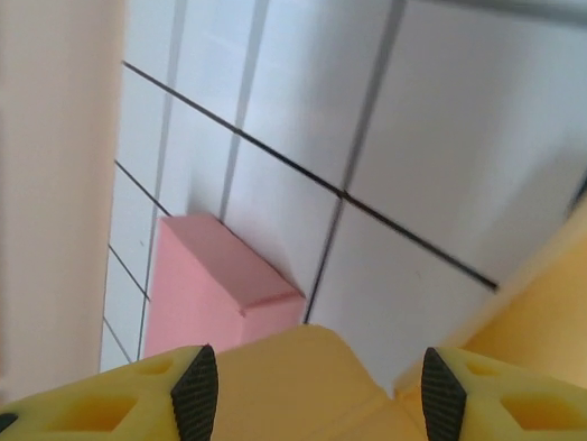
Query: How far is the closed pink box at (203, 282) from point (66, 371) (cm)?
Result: 44.4cm
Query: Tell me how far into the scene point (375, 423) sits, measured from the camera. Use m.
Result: 0.150m
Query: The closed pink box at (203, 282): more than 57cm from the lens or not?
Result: nope
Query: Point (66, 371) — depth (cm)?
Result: 59.6cm
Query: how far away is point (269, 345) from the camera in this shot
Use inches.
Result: 6.2in
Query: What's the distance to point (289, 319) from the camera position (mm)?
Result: 260mm
